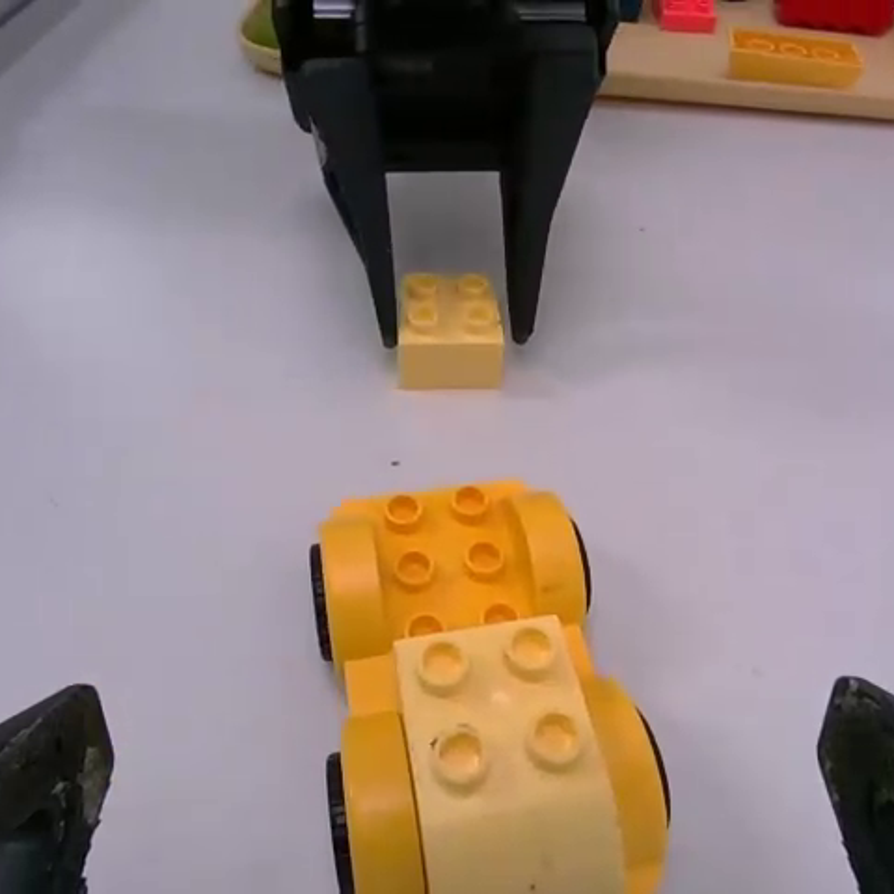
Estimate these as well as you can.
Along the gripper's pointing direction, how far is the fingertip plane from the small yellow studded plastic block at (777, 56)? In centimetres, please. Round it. 33
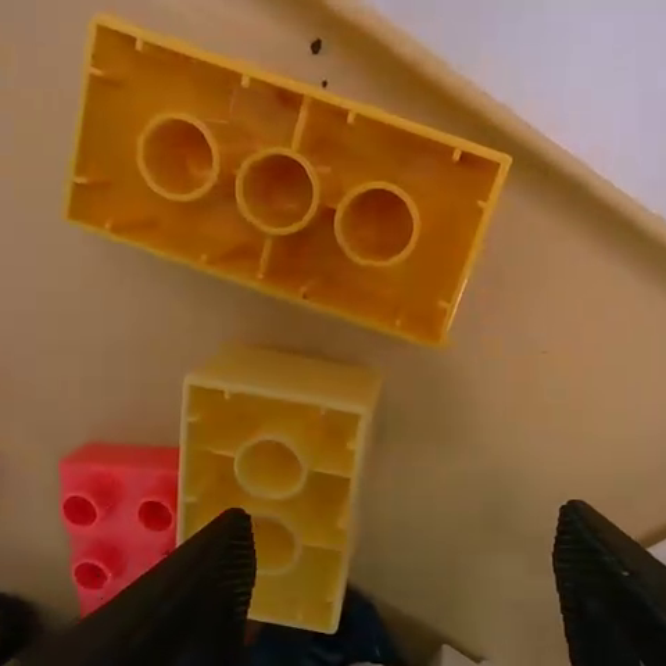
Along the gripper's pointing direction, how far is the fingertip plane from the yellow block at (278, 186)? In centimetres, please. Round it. 2
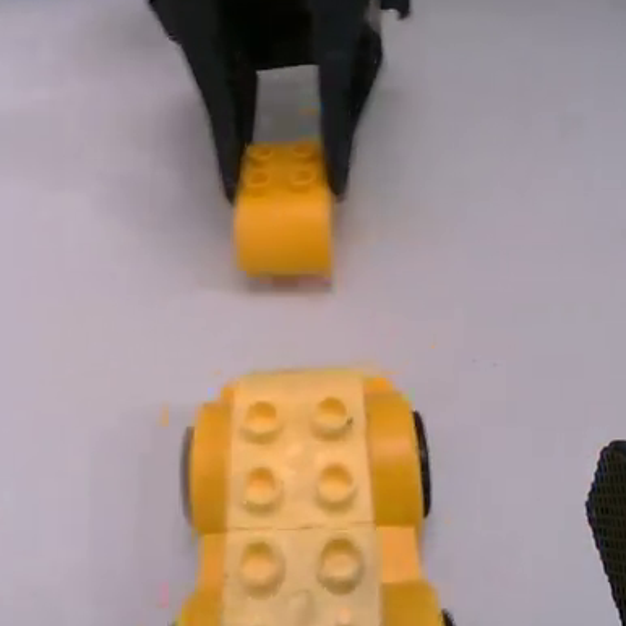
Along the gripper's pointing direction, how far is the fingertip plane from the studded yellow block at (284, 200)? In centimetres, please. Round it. 13
